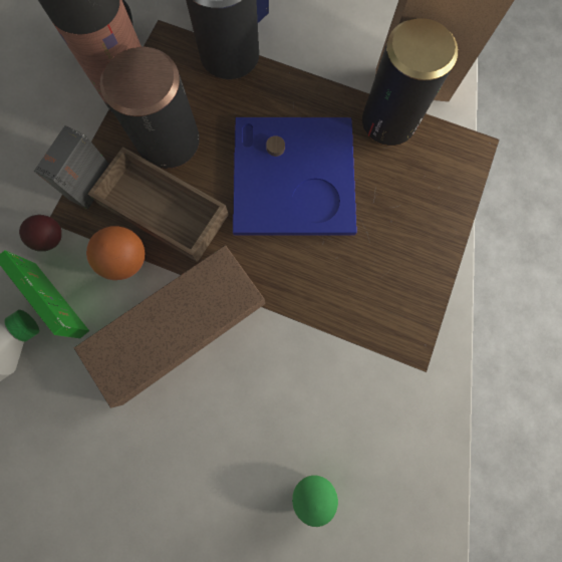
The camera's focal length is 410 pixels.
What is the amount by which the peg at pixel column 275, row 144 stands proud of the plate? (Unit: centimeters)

0.8

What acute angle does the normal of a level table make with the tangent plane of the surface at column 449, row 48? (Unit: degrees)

90

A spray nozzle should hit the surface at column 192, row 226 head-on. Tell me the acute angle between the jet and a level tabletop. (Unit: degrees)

90

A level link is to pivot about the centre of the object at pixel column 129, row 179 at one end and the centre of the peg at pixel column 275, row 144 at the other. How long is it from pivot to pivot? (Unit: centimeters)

14.8

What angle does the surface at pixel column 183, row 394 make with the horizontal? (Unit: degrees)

0

